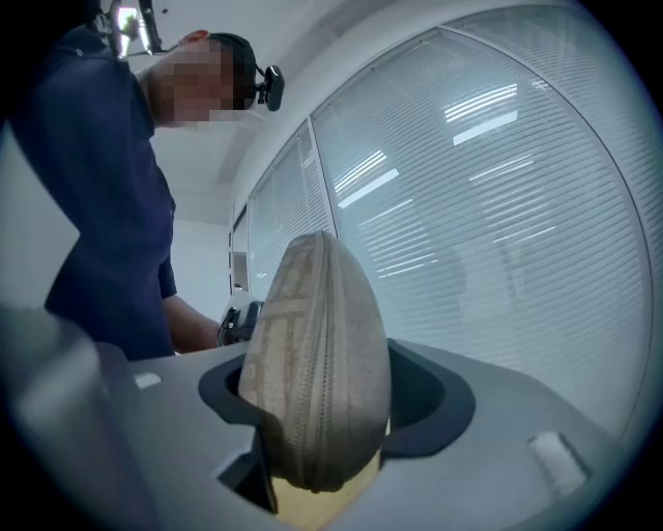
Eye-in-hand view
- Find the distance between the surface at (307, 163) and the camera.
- About 0.905 meters.
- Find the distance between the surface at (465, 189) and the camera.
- About 0.343 meters.
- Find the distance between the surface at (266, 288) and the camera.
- About 1.180 meters.
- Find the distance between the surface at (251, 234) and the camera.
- About 1.506 meters.
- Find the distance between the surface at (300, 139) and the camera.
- About 1.001 meters.
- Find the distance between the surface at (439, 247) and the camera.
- About 0.400 meters.
